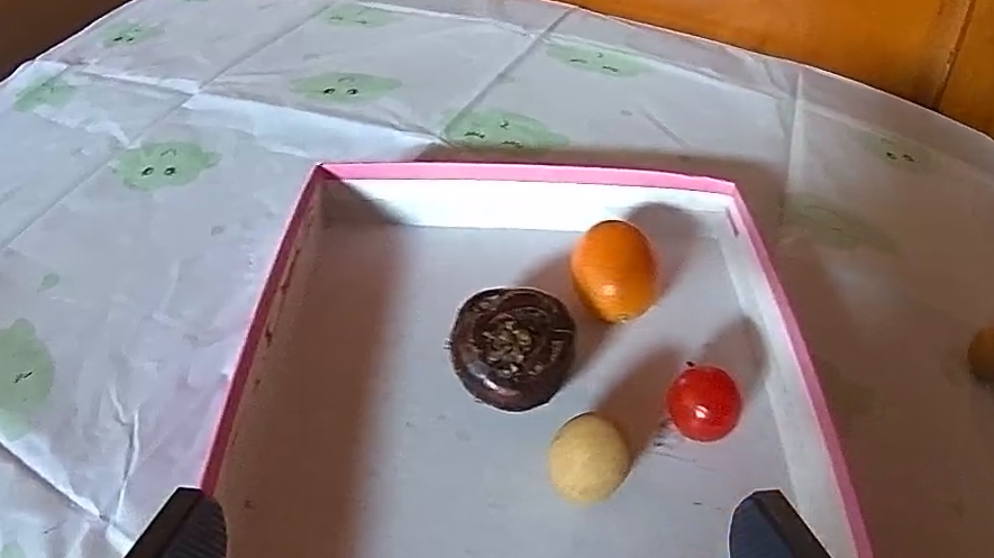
If image x increased to the left instead, would the x of the red tomato seen at [704, 401] minus the x of the dark brown round fruit seen at [511, 346] be positive or negative? Return JSON.
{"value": "negative"}
Taking error as where the robot ended minus where it should be, in image x increasing rightward: if it should be at the red tomato seen at [704, 401] but ended at the dark brown round fruit seen at [511, 346], is the error positive or negative? Return JSON.
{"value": "negative"}
